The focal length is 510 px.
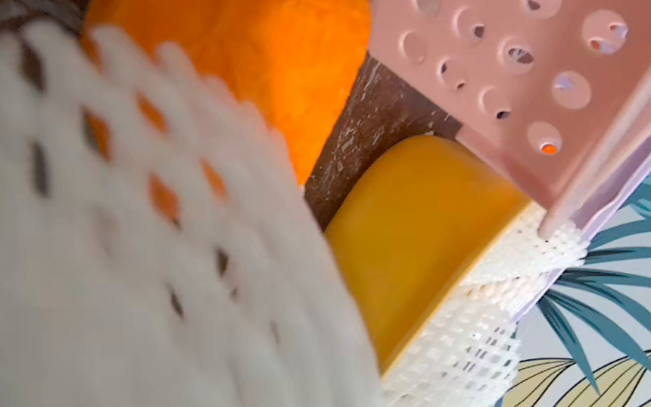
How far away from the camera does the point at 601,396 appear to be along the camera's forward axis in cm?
73.2

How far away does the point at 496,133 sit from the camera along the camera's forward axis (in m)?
0.15

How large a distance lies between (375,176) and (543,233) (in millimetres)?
111

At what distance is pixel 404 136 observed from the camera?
26.5 cm

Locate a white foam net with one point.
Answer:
(149, 339)

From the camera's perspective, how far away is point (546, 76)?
0.433 ft

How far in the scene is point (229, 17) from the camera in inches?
3.28

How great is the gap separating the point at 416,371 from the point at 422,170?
88 mm

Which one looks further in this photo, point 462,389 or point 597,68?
point 462,389

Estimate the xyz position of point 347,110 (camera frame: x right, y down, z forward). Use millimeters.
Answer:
(7, -35, 206)

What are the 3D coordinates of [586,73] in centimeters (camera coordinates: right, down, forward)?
(5.6, -2.7, 12.4)

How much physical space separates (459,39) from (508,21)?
0.052 ft

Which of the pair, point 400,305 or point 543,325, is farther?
point 543,325

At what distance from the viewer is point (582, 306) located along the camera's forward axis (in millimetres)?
777

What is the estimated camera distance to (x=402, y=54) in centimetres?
16.6

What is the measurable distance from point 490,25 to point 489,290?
0.17 meters

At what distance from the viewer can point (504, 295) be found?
29.6cm

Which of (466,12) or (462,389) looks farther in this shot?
(462,389)
